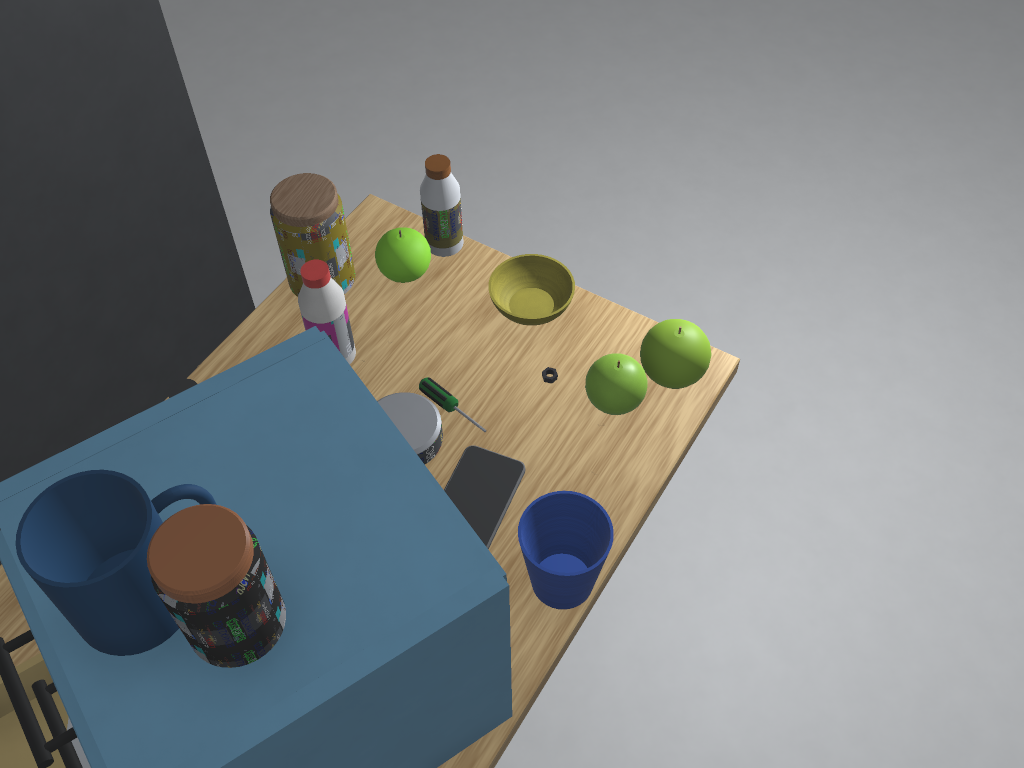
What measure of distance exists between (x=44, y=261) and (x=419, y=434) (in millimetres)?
617

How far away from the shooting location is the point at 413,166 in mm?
2605

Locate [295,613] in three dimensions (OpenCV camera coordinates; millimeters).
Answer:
(-153, 162, 742)

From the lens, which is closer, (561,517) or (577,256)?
(561,517)

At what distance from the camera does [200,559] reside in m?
0.640

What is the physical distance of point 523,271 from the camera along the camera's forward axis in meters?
1.281

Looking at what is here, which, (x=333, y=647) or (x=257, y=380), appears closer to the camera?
(x=333, y=647)

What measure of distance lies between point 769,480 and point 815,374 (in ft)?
0.957

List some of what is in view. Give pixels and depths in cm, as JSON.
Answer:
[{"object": "bottle", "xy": [325, 307], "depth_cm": 113.3}, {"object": "jar", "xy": [311, 228], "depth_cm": 117.6}]

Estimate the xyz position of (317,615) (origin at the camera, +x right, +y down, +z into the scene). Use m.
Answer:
(-0.137, 0.163, 0.741)

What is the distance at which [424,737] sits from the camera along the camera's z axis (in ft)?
2.860

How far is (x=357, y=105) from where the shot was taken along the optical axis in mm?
2746

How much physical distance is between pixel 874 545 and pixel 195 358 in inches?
50.27

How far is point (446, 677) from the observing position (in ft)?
2.645

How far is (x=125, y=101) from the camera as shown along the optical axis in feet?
4.546

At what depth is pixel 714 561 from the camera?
1.957 m

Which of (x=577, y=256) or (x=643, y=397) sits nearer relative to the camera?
(x=643, y=397)

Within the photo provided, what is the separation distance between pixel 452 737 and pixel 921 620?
125.3 centimetres
